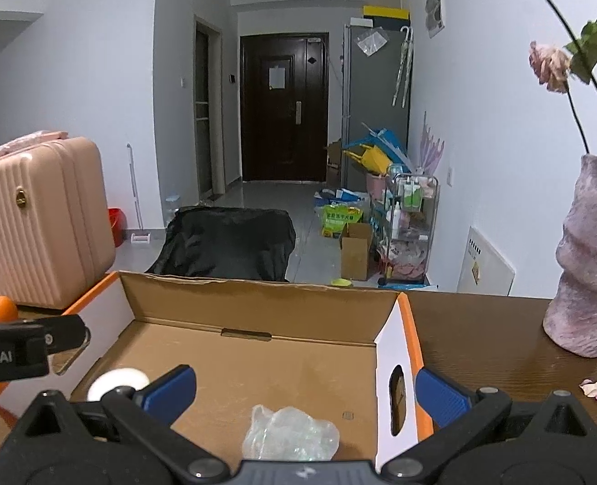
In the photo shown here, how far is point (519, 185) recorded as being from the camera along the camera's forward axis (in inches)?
35.08

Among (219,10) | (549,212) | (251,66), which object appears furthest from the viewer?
(251,66)

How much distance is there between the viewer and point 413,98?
8.013ft

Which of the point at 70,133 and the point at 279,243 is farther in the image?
the point at 70,133

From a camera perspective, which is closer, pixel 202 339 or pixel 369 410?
pixel 369 410

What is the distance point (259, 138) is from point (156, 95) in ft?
7.676

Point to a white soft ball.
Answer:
(118, 381)

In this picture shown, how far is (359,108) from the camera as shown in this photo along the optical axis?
8.695 ft

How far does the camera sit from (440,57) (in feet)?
5.417

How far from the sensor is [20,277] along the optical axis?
371mm

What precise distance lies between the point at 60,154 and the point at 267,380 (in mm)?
383

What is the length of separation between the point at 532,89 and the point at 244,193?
3.845m

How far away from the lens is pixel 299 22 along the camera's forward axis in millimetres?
3867

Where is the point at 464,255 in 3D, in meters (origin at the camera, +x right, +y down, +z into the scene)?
(0.696, 0.038, 1.308)

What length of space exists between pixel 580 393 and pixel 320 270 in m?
2.022

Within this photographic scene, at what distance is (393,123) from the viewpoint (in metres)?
2.663

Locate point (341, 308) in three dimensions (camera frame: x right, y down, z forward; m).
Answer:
(0.044, 0.067, 0.338)

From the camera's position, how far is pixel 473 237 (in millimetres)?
1216

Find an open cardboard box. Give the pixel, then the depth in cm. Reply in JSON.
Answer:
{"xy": [261, 300], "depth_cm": 34.9}
